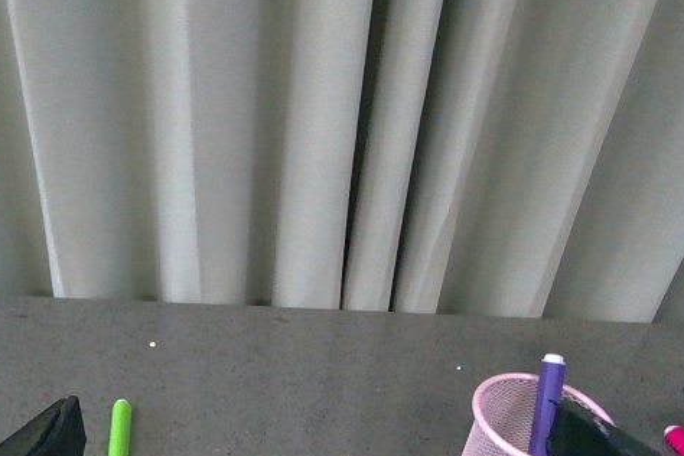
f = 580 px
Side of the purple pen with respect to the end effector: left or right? right
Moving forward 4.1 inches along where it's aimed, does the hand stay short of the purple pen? yes
